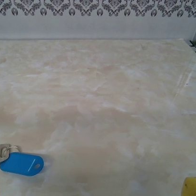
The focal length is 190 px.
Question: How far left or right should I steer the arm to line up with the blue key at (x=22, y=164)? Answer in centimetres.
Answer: Left: 6.6cm.

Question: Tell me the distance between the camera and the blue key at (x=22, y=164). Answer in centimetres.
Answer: 18.1cm.

